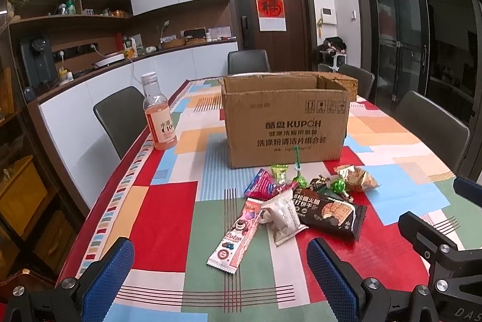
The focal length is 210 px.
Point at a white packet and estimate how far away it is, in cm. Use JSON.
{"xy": [282, 217], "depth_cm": 25.8}
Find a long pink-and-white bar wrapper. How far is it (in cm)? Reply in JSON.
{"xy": [235, 238], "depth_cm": 26.9}
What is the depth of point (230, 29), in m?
1.875
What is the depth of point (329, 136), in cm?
35.1
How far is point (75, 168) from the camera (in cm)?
88.2
